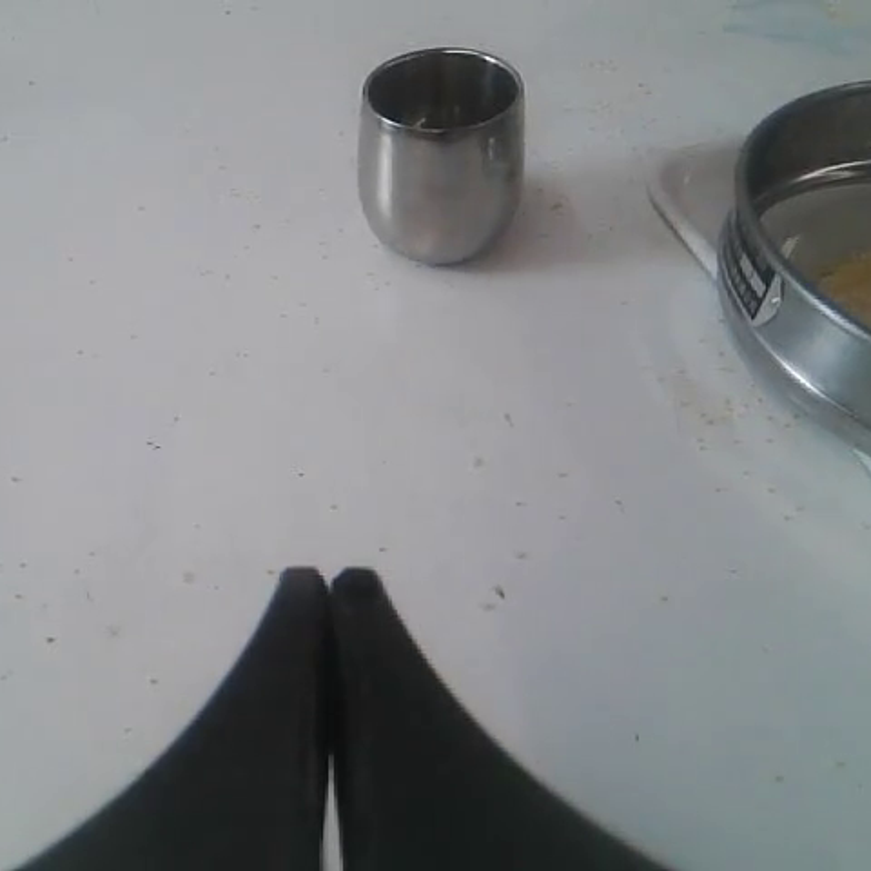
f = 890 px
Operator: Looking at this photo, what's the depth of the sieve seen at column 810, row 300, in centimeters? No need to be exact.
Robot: Roughly 31 cm
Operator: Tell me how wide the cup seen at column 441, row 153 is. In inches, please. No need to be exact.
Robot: Roughly 3 in
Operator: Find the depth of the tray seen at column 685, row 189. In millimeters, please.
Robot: Roughly 434 mm
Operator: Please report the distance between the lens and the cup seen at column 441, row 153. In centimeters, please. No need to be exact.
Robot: Roughly 38 cm
